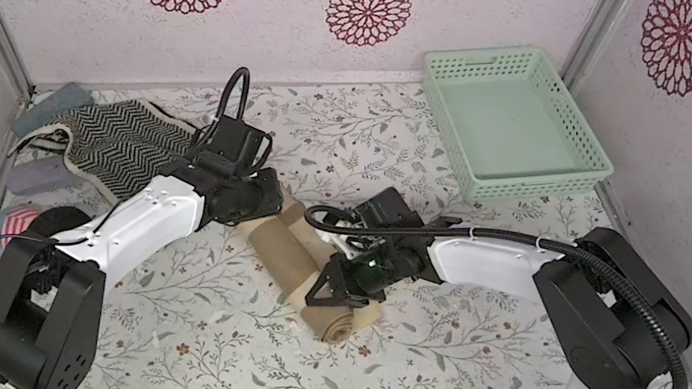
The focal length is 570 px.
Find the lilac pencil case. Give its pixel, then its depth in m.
(31, 175), 1.106 m
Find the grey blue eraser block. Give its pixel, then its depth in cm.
(71, 97), 118.6 cm
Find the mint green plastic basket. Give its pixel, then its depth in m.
(510, 125), 1.176 m
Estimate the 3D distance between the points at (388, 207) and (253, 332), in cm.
31.1
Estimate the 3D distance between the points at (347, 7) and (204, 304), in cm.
63.1
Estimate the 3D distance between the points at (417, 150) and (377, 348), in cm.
40.9
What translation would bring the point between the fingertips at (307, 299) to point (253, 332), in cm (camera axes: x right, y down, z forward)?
-8.5, 5.5, 1.2
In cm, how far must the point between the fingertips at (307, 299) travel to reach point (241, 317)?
11.5
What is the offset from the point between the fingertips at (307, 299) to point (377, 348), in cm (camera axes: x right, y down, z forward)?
10.7, 7.6, -0.2
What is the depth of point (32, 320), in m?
0.503
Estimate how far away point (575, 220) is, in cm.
102.6
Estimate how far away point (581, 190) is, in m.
1.047
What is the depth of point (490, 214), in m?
1.041
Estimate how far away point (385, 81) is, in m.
1.261
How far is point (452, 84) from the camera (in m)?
1.237
